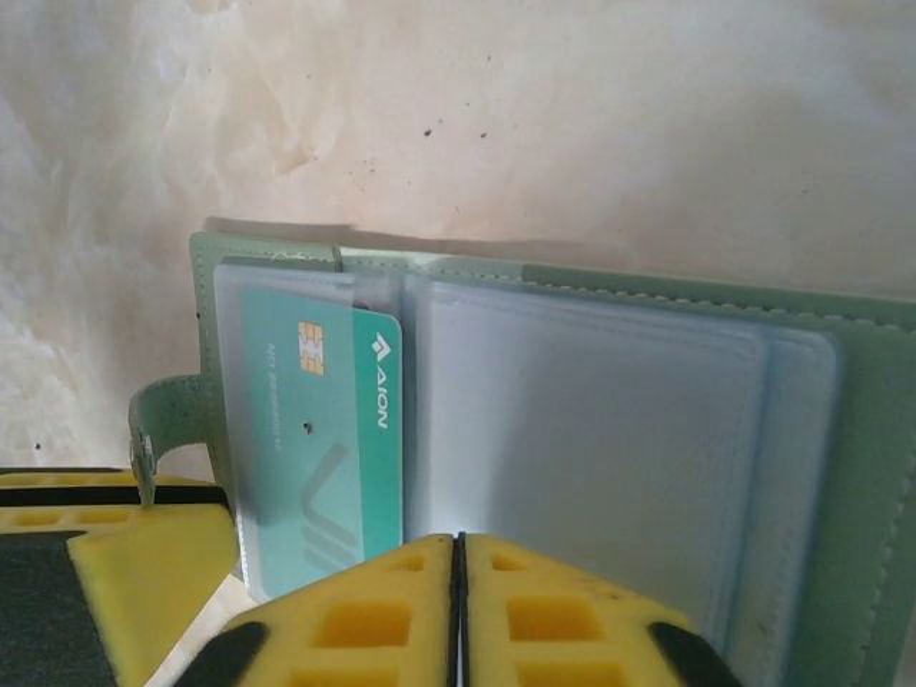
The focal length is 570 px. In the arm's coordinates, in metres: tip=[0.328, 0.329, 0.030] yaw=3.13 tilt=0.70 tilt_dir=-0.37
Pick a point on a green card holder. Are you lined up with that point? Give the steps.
Green card holder: pixel (860, 583)
Where the gripper would land if it went straight down: (509, 527)
Offset right in the image ≈ 0.053 m
Offset up in the image ≈ 0.009 m (measured in the arm's xy plane; from this camera angle, the point appears below the landing spot)
Image right, in the arm's axes = (cos(yaw), sin(yaw)) = (cos(3.13), sin(3.13)) = (-1.000, 0.012)
Image up, in the arm's axes = (-sin(yaw), cos(yaw)) = (-0.012, -1.000)
Move = offset right × image right + offset up × image up = 0.053 × (-1.000, 0.012) + 0.009 × (-0.012, -1.000) = (-0.053, -0.008) m
Target = tip + move = (0.328, 0.329) + (-0.053, -0.008) = (0.275, 0.321) m
Length of the move = √((-0.053)² + (-0.008)²) = 0.054 m
Lined up (within 0.02 m)? 0.054 ≥ 0.02, so no
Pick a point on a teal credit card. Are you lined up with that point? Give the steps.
Teal credit card: pixel (322, 361)
Where the gripper would land if it went straight down: (509, 527)
Offset right in the image ≈ -0.046 m
Offset up in the image ≈ 0.025 m
Image right, in the arm's axes = (cos(yaw), sin(yaw)) = (cos(3.13), sin(3.13)) = (-1.000, 0.012)
Image up, in the arm's axes = (-sin(yaw), cos(yaw)) = (-0.012, -1.000)
Move = offset right × image right + offset up × image up = -0.046 × (-1.000, 0.012) + 0.025 × (-0.012, -1.000) = (0.046, -0.026) m
Target = tip + move = (0.328, 0.329) + (0.046, -0.026) = (0.374, 0.303) m
Length of the move = √(0.046² + (-0.026)²) = 0.053 m
Lined up (within 0.02 m)? 0.053 ≥ 0.02, so no
